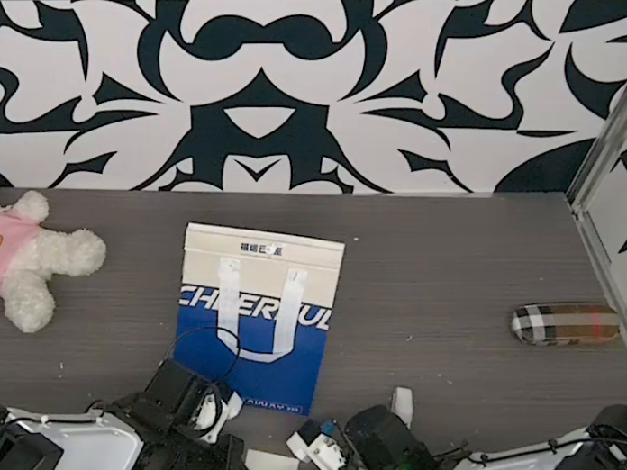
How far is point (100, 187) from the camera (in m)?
1.238
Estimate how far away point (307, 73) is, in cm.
108.6
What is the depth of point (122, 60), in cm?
105.9
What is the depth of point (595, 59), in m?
1.055
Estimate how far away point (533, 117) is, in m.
1.147
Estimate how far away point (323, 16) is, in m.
1.017
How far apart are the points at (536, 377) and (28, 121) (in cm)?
90.1
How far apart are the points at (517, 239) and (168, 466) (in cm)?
75.1
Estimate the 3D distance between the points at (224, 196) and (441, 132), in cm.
39.8
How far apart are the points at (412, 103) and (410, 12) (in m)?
0.163
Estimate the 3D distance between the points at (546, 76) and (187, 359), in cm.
73.4
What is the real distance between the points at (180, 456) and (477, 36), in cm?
74.9
